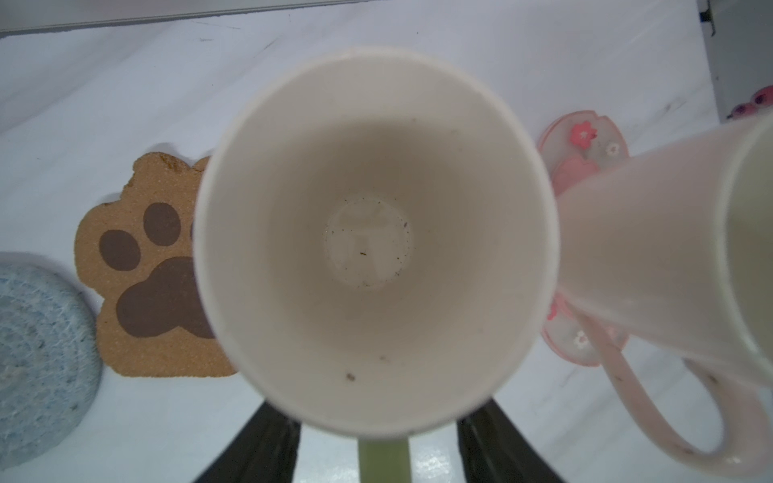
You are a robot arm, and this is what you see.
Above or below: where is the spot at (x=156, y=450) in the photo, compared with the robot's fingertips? below
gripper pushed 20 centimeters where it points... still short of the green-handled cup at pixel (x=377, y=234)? no
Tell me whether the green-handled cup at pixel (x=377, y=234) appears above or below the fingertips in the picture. above
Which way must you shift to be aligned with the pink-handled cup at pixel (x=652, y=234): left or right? right
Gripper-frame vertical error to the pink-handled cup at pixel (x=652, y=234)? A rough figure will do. up: 5 centimeters
